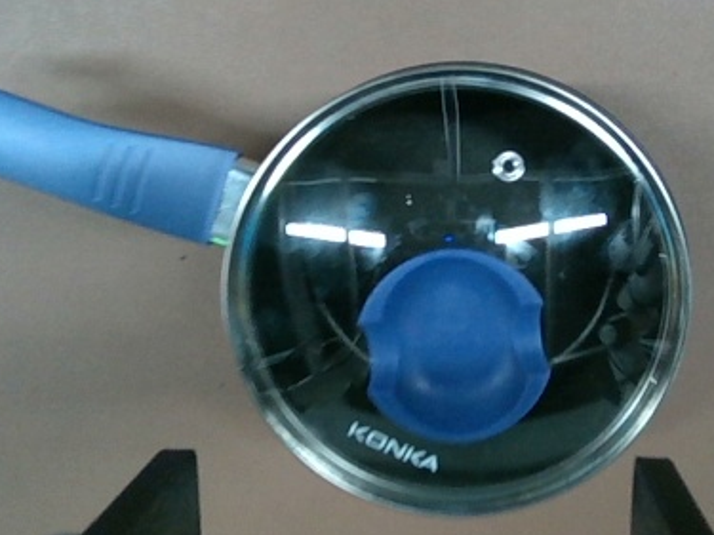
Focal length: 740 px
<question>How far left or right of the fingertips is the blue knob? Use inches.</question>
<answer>Right by 0.3 inches.</answer>
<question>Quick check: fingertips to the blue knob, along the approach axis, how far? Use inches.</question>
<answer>Approx. 2.8 inches.</answer>
